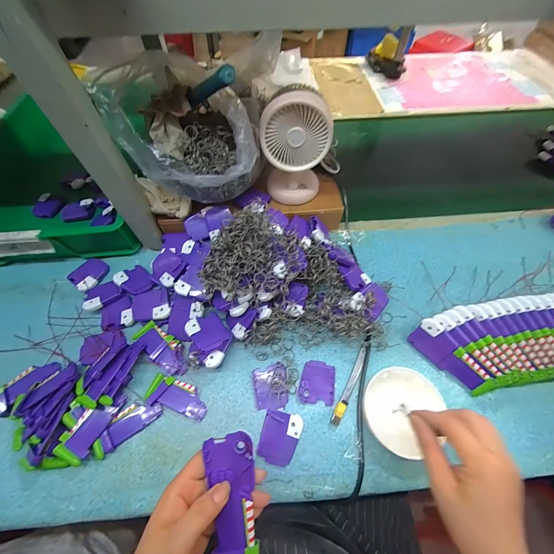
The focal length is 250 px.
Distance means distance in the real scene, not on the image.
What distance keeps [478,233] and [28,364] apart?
2.786 feet

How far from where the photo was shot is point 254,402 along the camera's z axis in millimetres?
370

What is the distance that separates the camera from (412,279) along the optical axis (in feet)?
1.541

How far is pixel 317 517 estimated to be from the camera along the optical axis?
1.306 ft

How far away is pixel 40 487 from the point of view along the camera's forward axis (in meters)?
0.329

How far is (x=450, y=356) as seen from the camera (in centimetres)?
37.6

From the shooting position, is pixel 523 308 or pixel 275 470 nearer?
pixel 275 470

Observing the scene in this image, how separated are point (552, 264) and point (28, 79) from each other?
0.814 m

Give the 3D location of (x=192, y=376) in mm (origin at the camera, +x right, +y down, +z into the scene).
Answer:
(-128, 151, 387)

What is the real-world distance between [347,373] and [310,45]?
2.437 meters

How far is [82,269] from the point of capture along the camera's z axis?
48.0 cm

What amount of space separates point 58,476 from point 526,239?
2.840 feet

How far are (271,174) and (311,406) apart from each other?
40.8cm

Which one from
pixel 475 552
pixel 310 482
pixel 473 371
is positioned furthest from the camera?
pixel 473 371

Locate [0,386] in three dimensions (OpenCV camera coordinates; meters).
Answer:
(-0.422, 0.168, 0.389)

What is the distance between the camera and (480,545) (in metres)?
0.203

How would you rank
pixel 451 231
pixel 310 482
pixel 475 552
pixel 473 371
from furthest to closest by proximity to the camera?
pixel 451 231, pixel 473 371, pixel 310 482, pixel 475 552

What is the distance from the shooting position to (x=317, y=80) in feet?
2.860

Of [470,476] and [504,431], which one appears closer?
[470,476]

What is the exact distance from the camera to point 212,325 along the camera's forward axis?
394 mm

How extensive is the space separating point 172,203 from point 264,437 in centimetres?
39.8

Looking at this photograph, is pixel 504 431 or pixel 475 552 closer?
pixel 475 552

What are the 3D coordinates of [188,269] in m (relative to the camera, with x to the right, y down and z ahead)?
(-0.146, -0.012, 0.424)
